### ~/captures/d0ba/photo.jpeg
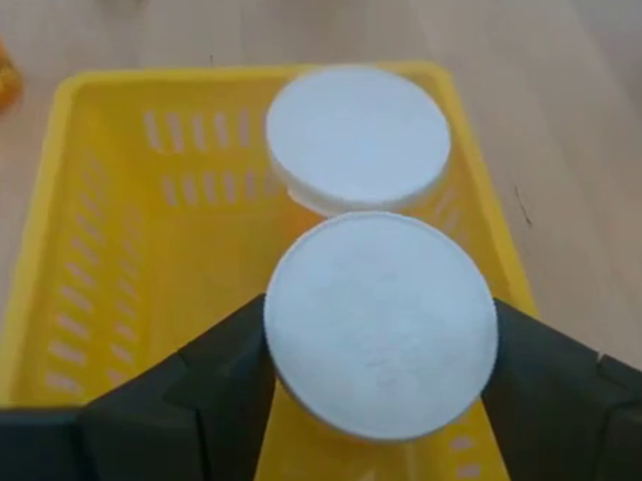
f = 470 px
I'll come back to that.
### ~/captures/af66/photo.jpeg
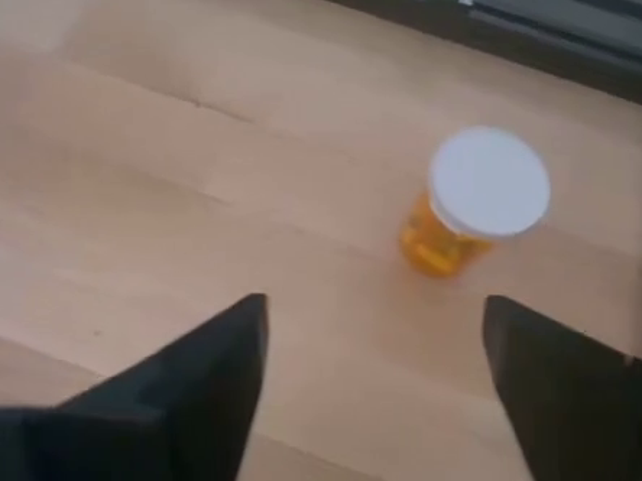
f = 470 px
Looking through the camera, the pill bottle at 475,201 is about 17.5 centimetres away.
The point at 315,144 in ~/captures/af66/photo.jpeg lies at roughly 24.8 centimetres from the camera.
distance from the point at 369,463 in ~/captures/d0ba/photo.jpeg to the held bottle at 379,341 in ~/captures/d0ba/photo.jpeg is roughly 6.5 centimetres
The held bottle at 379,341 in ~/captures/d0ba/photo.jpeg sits 9.0 centimetres from the camera.
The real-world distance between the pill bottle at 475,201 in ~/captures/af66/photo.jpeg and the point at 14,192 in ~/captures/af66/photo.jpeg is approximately 21.1 centimetres.
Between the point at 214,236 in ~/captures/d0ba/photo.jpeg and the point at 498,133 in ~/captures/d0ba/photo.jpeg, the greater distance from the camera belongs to the point at 498,133 in ~/captures/d0ba/photo.jpeg.
